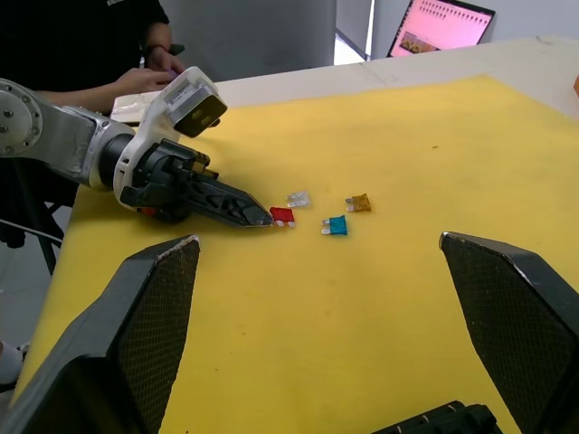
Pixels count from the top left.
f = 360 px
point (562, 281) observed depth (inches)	2.7
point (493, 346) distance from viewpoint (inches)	3.1
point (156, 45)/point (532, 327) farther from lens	point (156, 45)
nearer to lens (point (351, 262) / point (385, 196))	point (351, 262)
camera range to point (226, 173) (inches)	13.8
